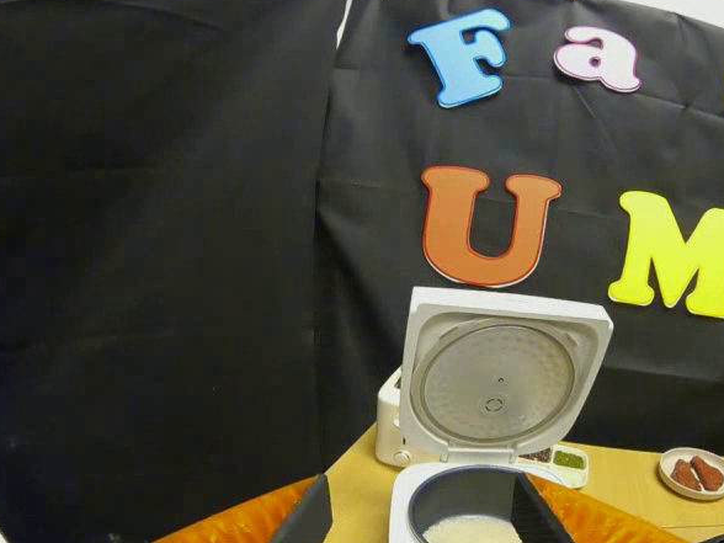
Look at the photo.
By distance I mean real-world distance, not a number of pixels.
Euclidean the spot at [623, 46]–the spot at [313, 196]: 34.6 inches.
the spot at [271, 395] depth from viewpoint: 33.2 inches.
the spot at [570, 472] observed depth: 21.4 inches.
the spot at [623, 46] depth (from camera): 25.8 inches.
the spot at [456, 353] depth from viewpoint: 15.3 inches.
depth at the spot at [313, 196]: 35.3 inches.
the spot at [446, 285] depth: 33.8 inches.
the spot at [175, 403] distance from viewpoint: 26.1 inches.
